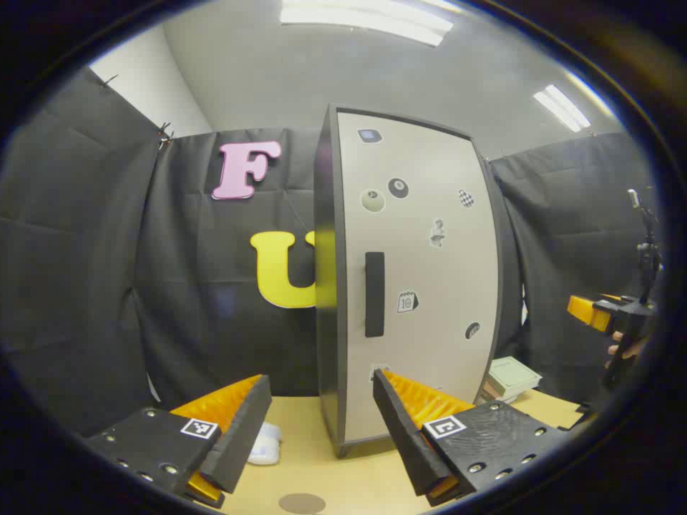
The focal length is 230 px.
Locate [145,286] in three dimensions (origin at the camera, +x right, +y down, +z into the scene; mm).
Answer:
(-773, 128, 643)

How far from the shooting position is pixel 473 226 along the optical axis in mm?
431

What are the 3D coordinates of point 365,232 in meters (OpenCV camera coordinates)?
(0.037, -0.047, 0.380)

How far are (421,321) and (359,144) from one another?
1.308 ft

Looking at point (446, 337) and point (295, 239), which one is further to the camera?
point (295, 239)

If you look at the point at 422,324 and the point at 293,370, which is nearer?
the point at 422,324

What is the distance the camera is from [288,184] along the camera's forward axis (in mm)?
894

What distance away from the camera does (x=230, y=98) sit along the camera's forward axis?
1.629 meters

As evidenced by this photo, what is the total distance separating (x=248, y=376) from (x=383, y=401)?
85.8 cm

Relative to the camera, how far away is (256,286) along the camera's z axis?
2.556 ft

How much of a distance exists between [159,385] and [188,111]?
244.6 cm

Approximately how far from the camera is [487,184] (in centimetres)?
44.4

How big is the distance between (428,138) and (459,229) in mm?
251

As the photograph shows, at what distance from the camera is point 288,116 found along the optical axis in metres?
1.996

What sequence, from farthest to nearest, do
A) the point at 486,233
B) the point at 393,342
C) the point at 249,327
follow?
the point at 249,327 → the point at 486,233 → the point at 393,342

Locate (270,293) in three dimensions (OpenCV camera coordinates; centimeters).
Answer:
(-25.9, 14.8, 77.9)

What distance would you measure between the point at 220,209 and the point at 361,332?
2.529ft

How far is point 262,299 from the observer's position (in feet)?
2.545

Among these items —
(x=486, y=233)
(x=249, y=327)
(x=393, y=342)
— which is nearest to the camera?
(x=393, y=342)

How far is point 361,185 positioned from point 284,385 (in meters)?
0.868

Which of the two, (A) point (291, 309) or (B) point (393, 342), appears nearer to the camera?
(B) point (393, 342)

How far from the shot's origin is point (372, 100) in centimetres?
174.7

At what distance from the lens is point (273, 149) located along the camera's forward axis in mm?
915
